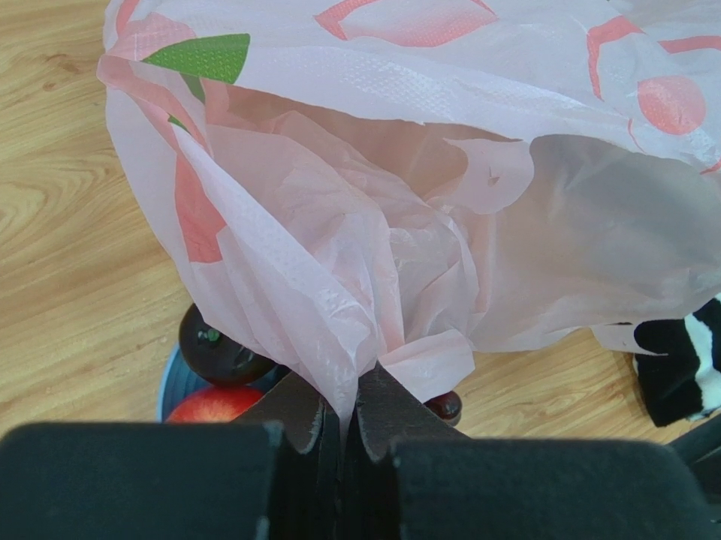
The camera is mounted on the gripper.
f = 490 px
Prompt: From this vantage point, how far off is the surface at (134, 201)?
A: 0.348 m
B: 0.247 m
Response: A

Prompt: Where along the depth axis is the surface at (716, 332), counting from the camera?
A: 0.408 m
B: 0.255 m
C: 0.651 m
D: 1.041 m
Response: A

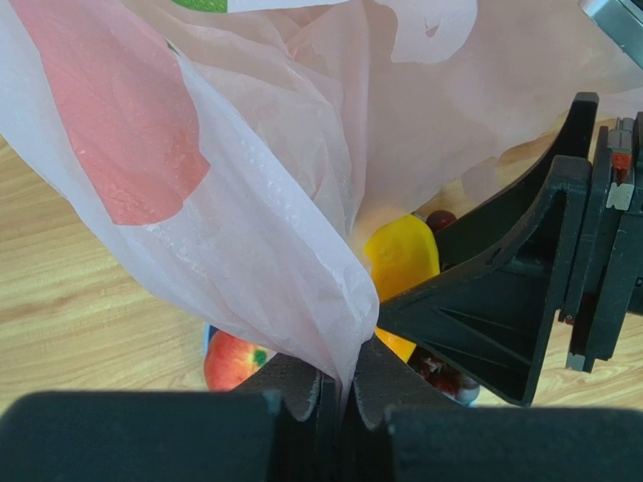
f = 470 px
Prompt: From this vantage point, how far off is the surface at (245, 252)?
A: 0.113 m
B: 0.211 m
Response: A

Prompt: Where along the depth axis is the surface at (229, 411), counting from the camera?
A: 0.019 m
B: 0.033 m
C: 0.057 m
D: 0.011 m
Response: B

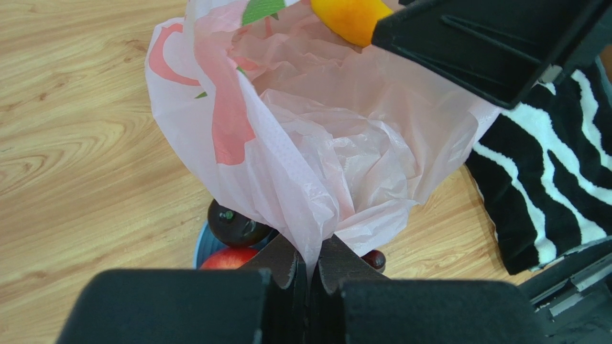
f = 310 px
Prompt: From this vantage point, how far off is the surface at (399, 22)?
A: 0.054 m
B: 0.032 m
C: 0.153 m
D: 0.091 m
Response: C

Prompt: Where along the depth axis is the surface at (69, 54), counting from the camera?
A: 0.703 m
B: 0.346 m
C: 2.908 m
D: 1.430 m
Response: B

